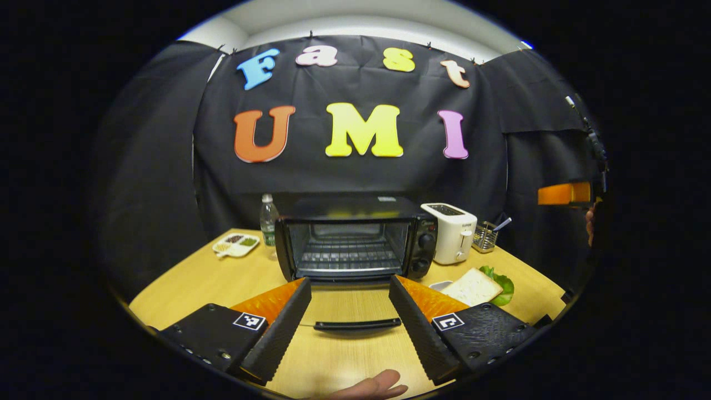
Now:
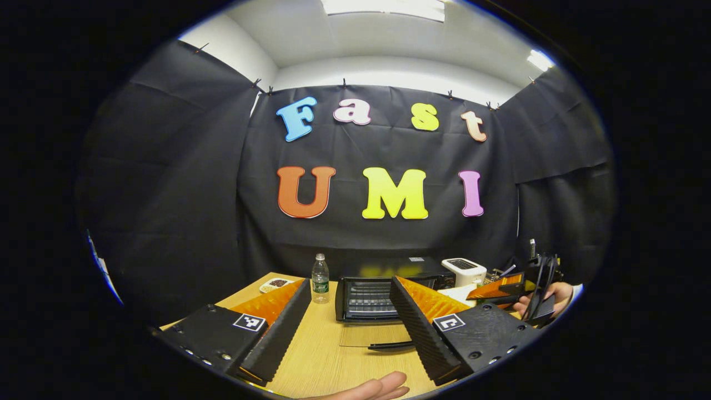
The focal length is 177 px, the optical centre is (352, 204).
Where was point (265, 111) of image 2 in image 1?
[226, 69]
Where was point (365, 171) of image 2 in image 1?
[329, 107]
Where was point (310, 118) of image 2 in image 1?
[271, 66]
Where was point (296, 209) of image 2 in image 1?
[252, 153]
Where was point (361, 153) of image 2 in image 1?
[325, 91]
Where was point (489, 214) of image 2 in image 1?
[475, 161]
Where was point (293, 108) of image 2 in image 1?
[254, 60]
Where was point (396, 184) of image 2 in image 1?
[365, 119]
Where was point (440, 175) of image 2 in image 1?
[416, 113]
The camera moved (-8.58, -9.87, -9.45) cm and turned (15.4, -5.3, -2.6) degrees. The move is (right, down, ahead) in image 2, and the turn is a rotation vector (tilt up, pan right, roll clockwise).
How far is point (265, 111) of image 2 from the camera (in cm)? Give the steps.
In image 1: (226, 69)
Lens distortion: too large to triangulate
Estimated depth ≈ 85.6 cm
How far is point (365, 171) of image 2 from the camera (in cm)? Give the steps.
In image 1: (329, 107)
Lens distortion: too large to triangulate
Estimated depth ≈ 88.4 cm
